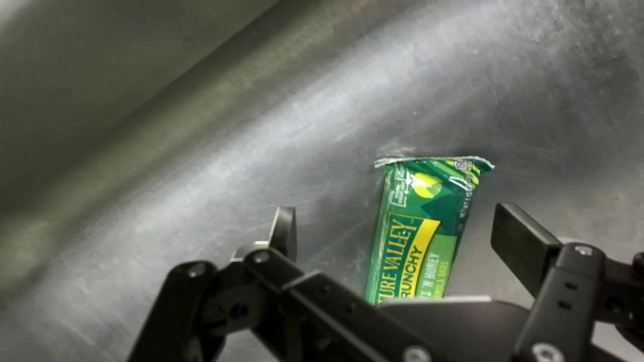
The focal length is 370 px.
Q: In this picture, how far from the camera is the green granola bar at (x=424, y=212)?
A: 182 mm.
